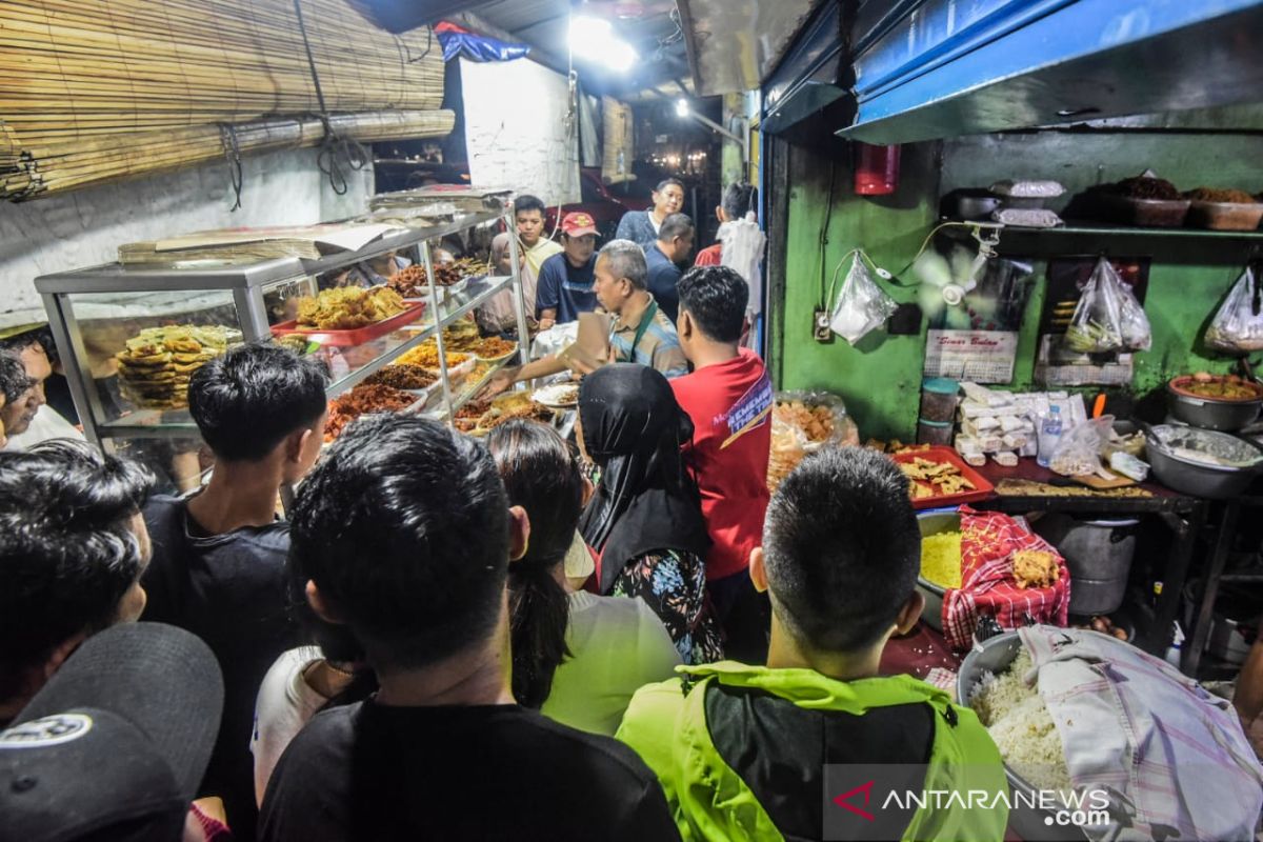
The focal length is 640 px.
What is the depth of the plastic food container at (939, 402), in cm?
422.3
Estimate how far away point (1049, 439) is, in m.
3.96
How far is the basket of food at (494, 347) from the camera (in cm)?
455.5
